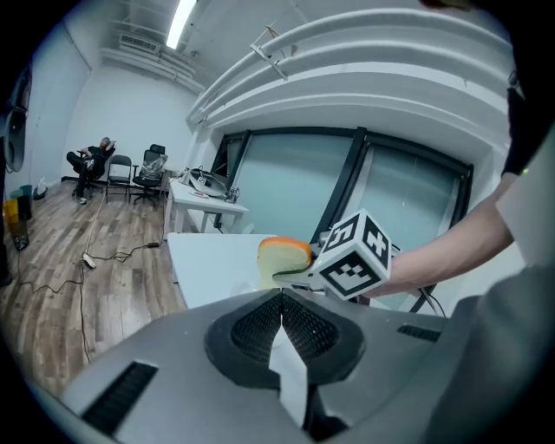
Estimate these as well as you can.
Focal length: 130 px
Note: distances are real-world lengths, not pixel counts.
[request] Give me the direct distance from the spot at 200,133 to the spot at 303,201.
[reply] About 3.051 metres
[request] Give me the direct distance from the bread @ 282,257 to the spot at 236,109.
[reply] About 2.297 metres
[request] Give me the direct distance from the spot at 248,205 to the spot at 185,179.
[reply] About 0.841 metres
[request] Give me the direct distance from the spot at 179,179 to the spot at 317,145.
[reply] About 1.453 metres
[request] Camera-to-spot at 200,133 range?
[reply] About 2.446 metres
